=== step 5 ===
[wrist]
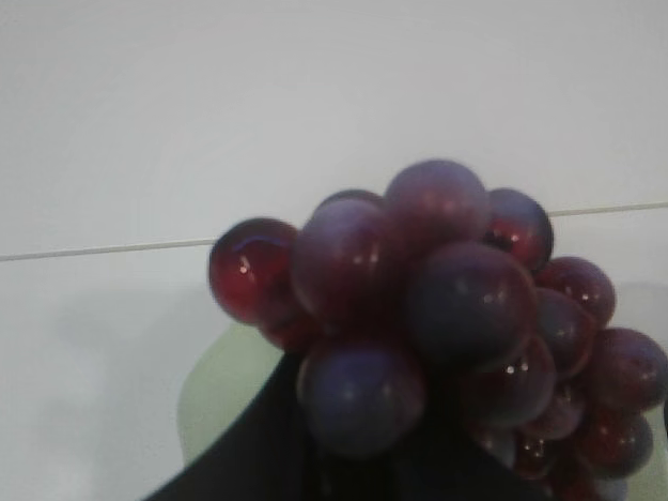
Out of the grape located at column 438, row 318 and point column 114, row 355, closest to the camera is the grape located at column 438, row 318.
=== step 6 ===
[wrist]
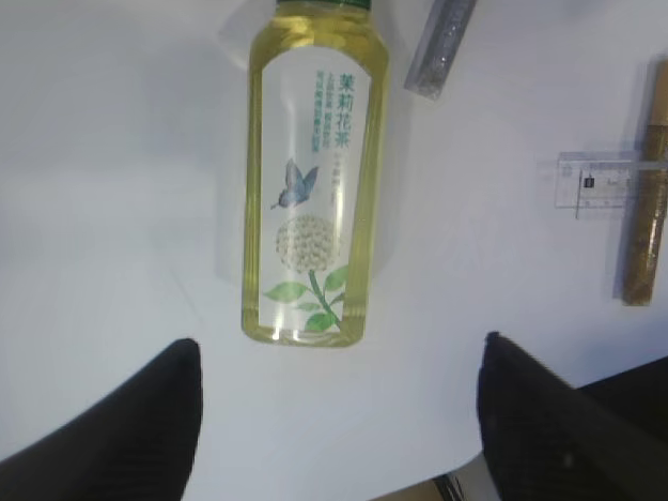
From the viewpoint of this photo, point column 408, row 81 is 26.4 centimeters away.
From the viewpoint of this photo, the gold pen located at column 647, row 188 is 27.6 centimeters away.
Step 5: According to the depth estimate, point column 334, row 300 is 7.8 centimeters from the camera.
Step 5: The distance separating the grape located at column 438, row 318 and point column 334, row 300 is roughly 1.5 centimeters.
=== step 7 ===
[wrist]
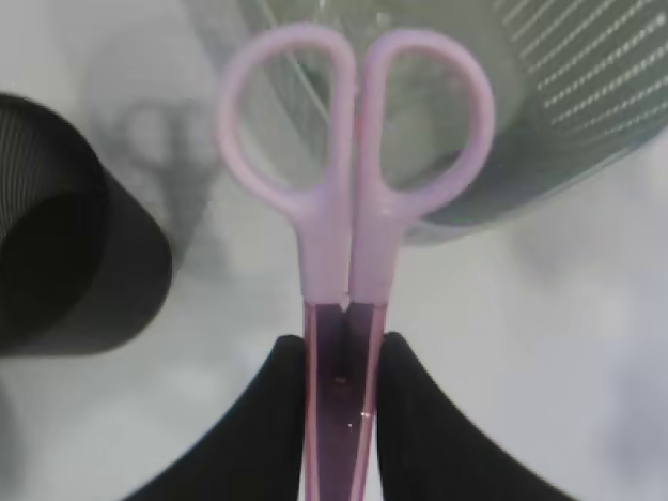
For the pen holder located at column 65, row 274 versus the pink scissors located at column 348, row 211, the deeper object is the pen holder.
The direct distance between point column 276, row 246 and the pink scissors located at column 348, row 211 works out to 16.9 centimeters.
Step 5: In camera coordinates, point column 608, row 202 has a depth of 38.6 centimeters.
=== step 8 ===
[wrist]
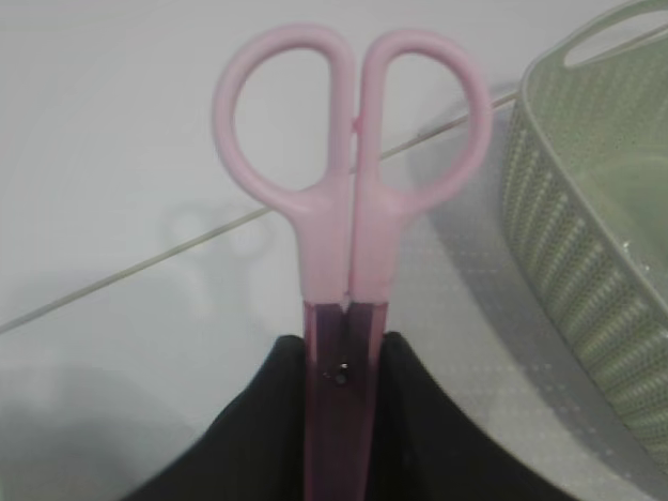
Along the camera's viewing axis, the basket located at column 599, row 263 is 19.1 centimeters out.
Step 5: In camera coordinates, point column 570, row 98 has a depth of 45.5 centimeters.
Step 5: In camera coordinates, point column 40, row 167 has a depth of 42.1 centimeters.
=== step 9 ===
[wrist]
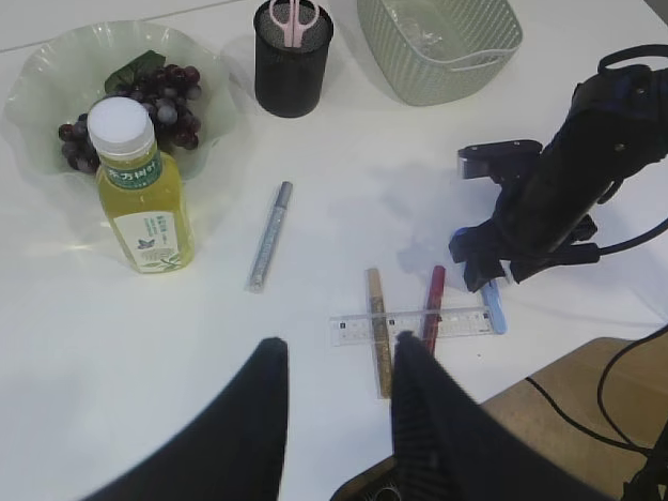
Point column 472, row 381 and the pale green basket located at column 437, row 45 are 41.7 centimeters apart.
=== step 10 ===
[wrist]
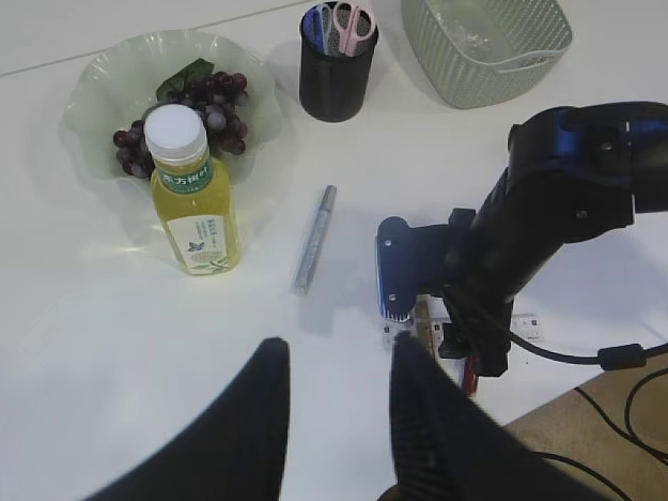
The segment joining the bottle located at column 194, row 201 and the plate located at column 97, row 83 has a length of 24.4 centimeters.
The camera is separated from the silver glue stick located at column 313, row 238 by 54.7 centimeters.
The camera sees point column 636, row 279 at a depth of 57.4 centimeters.
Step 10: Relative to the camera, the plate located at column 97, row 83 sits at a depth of 55.1 centimeters.
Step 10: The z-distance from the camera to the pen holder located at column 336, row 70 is 54.5 centimeters.
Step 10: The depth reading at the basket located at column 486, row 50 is 67.4 centimeters.
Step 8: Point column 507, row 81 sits 34.3 centimeters from the camera.
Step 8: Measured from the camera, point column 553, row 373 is 24.9 centimeters away.
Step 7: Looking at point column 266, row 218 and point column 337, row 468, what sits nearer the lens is point column 337, row 468.
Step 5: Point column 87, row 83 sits 48.4 centimeters from the camera.
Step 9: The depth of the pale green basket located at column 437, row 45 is 67.0 centimeters.
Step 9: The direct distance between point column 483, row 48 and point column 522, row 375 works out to 40.8 centimeters.
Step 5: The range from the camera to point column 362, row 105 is 45.6 centimeters.
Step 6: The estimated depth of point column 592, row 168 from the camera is 27.8 centimeters.
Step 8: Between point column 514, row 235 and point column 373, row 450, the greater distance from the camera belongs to point column 514, row 235.
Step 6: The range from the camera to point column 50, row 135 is 26.6 centimeters.
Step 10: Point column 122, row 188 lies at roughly 56.0 centimeters from the camera.
